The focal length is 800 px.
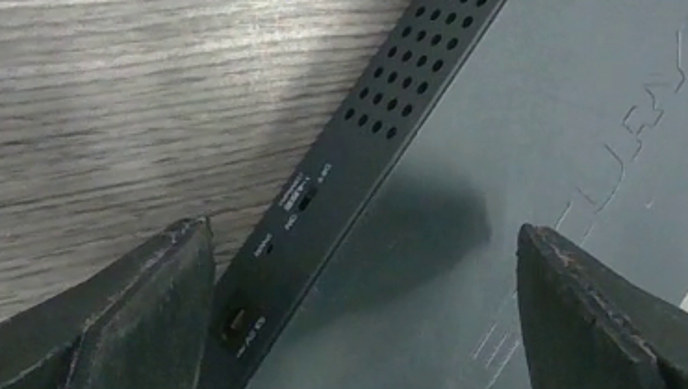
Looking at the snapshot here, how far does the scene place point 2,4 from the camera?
0.124m

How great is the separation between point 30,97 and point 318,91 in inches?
2.07

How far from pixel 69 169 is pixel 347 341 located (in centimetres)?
5.7

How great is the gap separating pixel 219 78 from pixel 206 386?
0.055 m

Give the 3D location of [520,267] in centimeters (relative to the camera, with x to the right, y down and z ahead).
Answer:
(3.1, 1.3, 14.1)

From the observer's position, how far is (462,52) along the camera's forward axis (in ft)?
0.458

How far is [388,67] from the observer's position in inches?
6.03

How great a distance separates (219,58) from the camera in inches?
5.67

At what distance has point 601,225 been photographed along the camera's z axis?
0.168 m

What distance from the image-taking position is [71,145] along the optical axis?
0.136 m

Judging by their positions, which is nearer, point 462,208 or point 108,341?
point 108,341

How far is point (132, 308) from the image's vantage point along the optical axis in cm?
10.3

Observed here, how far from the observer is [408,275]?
147 millimetres

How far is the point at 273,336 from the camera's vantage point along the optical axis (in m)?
0.137

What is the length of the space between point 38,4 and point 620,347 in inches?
3.91

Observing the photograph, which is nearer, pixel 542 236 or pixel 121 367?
pixel 121 367

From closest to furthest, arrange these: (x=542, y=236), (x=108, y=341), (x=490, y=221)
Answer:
(x=108, y=341) → (x=542, y=236) → (x=490, y=221)

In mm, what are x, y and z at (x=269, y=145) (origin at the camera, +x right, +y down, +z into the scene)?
(-14, -10, 154)

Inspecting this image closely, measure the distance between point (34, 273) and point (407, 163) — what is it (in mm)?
66

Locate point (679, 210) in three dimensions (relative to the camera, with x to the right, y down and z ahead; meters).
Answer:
(0.076, 0.003, 0.179)

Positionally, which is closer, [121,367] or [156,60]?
[121,367]

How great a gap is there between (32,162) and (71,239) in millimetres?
16

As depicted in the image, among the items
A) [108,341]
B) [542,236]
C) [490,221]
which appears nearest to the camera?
[108,341]
